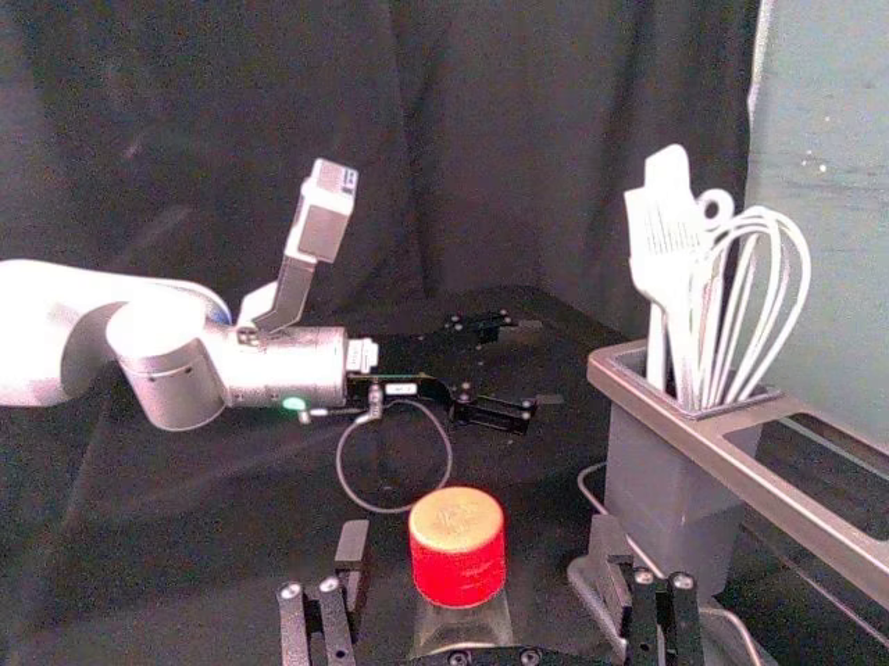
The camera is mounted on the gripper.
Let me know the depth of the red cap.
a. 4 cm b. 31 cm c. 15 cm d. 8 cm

c. 15 cm

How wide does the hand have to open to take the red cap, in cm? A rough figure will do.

3 cm.

